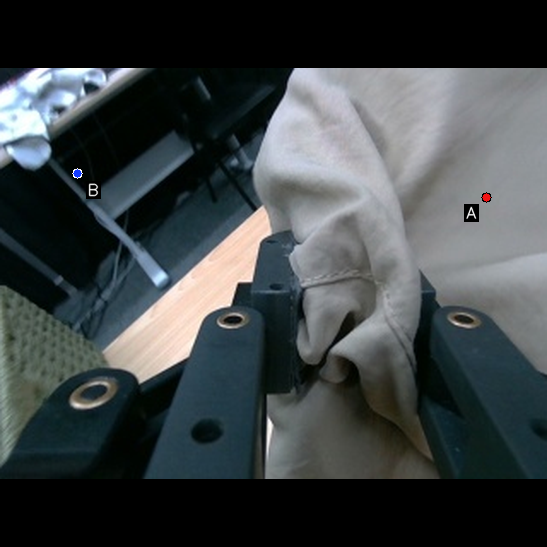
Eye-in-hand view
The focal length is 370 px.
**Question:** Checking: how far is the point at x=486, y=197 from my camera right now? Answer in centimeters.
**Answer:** 11.8 cm.

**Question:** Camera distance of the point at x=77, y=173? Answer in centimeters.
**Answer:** 171.7 cm.

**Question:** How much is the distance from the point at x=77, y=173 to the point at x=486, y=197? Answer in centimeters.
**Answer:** 190.2 cm.

